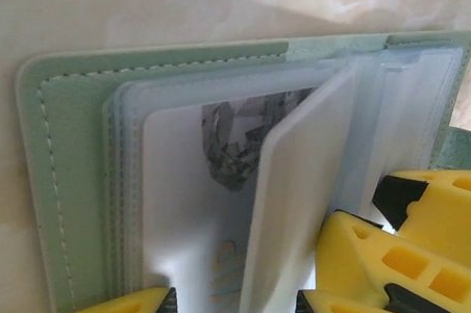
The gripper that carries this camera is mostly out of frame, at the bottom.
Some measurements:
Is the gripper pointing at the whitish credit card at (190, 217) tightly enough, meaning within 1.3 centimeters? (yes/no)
No.
